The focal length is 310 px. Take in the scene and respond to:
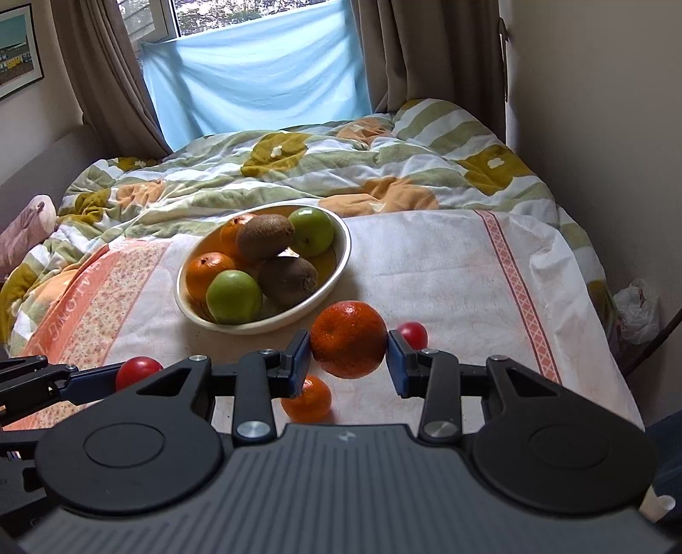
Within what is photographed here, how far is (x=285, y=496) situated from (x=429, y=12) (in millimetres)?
1375

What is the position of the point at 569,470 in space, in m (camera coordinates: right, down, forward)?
(0.040, 0.037, 0.036)

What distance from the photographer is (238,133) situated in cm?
116.7

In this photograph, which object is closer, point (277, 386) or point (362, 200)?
point (277, 386)

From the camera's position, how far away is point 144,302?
14.05 inches

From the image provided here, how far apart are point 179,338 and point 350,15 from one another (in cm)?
149.6

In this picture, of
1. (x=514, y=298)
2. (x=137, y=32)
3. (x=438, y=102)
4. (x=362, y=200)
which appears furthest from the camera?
(x=137, y=32)

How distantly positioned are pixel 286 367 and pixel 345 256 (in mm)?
209

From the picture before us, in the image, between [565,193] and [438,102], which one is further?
[438,102]

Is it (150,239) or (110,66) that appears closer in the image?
(150,239)

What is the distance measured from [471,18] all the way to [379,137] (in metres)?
0.712

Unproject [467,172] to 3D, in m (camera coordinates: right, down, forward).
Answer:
(0.341, -0.248, 0.813)

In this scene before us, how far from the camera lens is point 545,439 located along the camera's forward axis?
4.6cm

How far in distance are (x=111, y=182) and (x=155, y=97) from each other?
589mm

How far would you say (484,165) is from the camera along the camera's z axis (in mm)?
821

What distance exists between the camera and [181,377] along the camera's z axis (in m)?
0.079

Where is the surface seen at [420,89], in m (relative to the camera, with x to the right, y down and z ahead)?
(0.300, -0.682, 1.098)

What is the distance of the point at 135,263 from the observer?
0.428 m

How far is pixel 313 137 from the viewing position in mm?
983

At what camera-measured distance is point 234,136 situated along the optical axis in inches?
45.88

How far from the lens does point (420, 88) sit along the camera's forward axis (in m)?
1.094

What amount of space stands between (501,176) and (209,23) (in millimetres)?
1532

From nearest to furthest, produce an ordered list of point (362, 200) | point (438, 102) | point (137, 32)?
point (362, 200)
point (438, 102)
point (137, 32)
